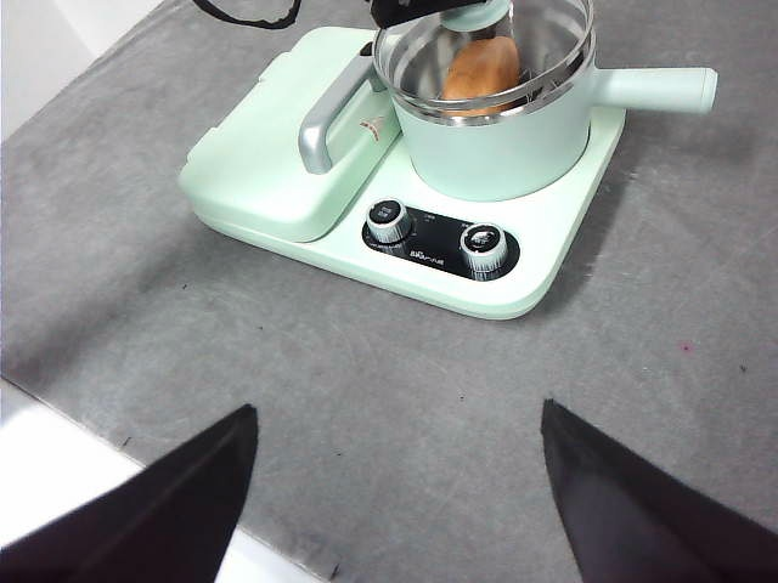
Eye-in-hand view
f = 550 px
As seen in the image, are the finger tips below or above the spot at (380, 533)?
The finger tips appear above the spot at (380, 533) in the image.
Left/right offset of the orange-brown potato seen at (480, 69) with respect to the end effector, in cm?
It's 6.1 cm to the right.
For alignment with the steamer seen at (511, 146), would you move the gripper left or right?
The steamer seen at (511, 146)? right.
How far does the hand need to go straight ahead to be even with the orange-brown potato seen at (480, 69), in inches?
Still 13.2 in.
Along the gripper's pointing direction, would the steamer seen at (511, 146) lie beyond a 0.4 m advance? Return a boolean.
false
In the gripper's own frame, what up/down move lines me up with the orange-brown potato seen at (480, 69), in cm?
Shift 7.7 cm up.
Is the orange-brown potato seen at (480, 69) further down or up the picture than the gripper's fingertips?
The orange-brown potato seen at (480, 69) is further up in the picture.
